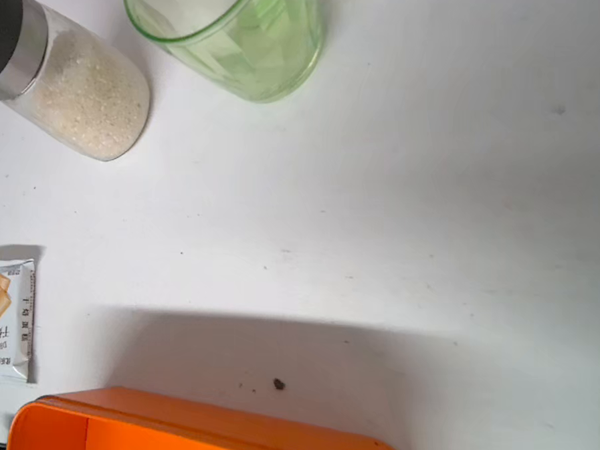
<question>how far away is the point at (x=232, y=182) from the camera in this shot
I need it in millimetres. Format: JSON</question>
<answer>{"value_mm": 245}</answer>
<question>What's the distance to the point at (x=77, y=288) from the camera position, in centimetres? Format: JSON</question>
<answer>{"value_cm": 26.6}</answer>
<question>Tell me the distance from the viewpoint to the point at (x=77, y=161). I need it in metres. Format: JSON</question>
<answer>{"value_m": 0.287}</answer>
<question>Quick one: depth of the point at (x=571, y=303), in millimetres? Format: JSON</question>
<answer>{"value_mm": 191}</answer>
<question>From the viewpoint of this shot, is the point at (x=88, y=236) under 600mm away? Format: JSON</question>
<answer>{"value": true}</answer>
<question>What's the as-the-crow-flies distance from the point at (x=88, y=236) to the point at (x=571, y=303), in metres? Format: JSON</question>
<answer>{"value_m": 0.246}</answer>
